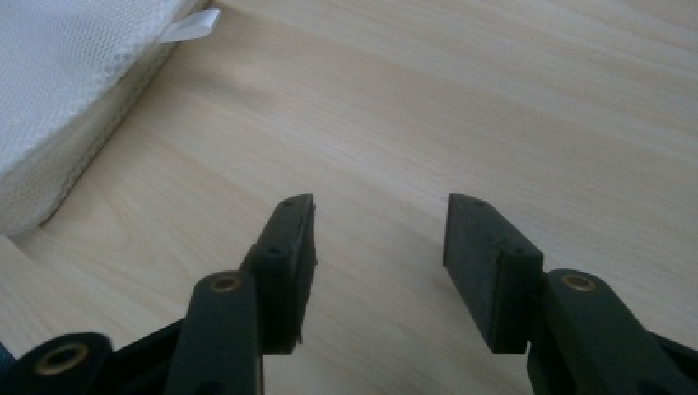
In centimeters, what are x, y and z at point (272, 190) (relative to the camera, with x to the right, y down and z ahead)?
(-3.2, -0.3, 15.3)

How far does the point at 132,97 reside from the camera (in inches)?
7.28

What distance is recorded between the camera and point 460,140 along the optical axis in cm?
14.2

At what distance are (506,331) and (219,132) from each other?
0.14m

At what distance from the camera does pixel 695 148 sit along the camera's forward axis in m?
0.12

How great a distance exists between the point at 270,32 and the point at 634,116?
16.1 centimetres

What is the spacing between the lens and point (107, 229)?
0.17 meters

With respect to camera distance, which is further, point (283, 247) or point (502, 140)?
point (502, 140)

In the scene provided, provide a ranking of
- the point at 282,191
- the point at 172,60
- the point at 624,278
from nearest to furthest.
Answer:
1. the point at 624,278
2. the point at 282,191
3. the point at 172,60

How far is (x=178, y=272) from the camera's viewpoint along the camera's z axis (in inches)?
5.96

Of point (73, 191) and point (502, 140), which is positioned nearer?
point (502, 140)

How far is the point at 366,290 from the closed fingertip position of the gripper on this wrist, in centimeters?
3.5

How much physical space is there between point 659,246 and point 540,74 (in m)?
0.07

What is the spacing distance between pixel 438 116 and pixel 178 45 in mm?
145

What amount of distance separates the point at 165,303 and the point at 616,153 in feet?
0.60

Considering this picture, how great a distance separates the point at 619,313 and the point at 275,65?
0.528ft

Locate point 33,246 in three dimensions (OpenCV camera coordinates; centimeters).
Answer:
(-15.3, 2.4, 17.3)

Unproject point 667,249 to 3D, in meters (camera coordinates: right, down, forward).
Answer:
(0.104, 0.017, 0.116)

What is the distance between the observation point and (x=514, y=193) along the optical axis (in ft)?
0.43

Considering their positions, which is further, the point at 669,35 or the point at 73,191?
the point at 73,191

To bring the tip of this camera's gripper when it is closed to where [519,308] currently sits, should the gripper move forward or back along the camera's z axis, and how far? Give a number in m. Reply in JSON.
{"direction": "back", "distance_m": 0.041}

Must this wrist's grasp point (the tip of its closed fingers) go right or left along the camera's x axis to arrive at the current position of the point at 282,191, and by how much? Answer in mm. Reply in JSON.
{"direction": "left", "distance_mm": 37}

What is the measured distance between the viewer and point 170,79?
0.609 feet

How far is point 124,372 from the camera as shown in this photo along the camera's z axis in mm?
60

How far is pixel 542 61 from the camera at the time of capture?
0.473 feet

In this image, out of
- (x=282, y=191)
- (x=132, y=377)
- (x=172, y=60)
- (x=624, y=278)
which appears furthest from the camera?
(x=172, y=60)

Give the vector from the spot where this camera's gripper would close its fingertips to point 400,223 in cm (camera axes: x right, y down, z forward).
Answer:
(1.1, 0.3, 2.4)
